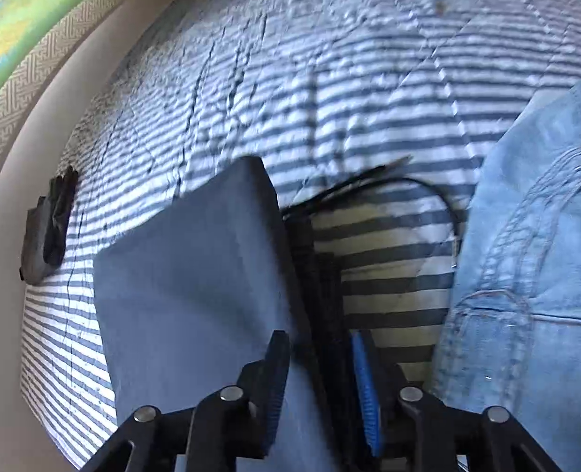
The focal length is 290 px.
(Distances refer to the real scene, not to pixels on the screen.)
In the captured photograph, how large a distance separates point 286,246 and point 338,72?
212 millimetres

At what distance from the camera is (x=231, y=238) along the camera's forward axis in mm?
170

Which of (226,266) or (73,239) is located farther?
(73,239)

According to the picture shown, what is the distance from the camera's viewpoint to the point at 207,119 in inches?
13.01

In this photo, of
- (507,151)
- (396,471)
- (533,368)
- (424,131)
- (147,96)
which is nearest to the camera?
(533,368)

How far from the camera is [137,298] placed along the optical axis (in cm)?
21.4

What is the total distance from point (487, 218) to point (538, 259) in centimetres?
4.8

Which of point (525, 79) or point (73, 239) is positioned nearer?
point (525, 79)

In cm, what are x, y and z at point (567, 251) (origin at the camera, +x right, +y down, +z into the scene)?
(13.2, 0.3, 9.3)

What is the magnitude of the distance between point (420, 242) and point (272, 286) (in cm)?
9.9

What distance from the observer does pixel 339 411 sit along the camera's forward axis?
12.6 centimetres

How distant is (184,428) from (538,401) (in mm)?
149

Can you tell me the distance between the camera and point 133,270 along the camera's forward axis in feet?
0.727

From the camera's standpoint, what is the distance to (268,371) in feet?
0.290

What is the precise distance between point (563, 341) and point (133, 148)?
0.536 meters

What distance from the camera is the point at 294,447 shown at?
12.0 centimetres

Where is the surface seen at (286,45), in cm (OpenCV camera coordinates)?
(-1.2, -25.3, 32.5)

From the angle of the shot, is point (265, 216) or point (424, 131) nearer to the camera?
point (265, 216)

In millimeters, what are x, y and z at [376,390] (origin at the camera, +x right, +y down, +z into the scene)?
(25, 46, 75)

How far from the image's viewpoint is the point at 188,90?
393mm

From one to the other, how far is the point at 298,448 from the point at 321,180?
18.6 cm

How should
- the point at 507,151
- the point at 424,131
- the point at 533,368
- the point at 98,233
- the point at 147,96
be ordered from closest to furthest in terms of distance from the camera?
the point at 533,368 < the point at 507,151 < the point at 424,131 < the point at 98,233 < the point at 147,96

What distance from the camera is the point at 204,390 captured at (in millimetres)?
159
